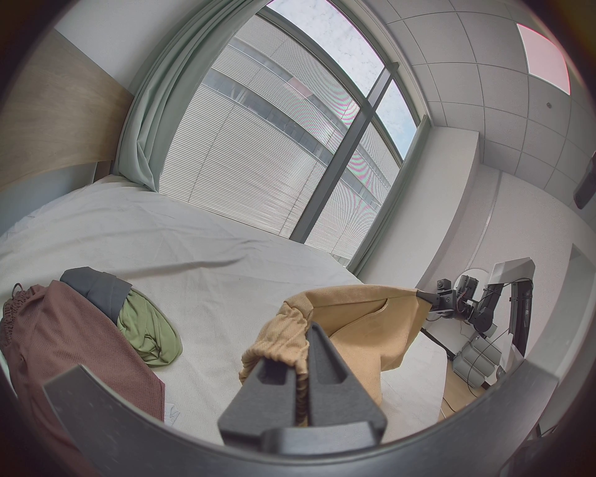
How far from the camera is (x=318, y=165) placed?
1423 mm

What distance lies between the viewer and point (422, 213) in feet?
5.59

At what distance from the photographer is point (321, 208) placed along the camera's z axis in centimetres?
151.7

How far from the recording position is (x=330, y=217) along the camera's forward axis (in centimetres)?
165.4

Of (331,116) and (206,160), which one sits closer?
(206,160)

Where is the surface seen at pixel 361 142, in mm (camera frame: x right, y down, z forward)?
(671, -1008, 1461)

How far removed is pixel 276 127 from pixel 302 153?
0.32 metres

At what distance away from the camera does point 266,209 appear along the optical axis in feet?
4.42

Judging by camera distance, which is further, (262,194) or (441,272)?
(441,272)

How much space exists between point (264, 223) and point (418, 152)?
92.38 inches

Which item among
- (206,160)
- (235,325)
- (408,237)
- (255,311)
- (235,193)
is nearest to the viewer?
(235,325)

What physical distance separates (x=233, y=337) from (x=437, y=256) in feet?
7.46

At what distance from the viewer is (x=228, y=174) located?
105.3 cm

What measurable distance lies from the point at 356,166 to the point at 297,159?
685 millimetres

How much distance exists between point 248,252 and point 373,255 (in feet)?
6.03

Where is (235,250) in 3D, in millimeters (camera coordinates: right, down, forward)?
(-279, 53, 693)

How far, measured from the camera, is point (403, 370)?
0.41m

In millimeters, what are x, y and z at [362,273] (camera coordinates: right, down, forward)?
(898, 478, 2102)

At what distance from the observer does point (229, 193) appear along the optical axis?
1124mm

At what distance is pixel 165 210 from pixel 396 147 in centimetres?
249.4

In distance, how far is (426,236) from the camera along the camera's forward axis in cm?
161.6

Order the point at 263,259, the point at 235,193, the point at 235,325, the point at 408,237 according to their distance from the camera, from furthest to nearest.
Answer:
the point at 408,237 > the point at 235,193 > the point at 263,259 > the point at 235,325

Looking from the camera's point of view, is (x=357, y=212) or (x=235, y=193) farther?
(x=357, y=212)
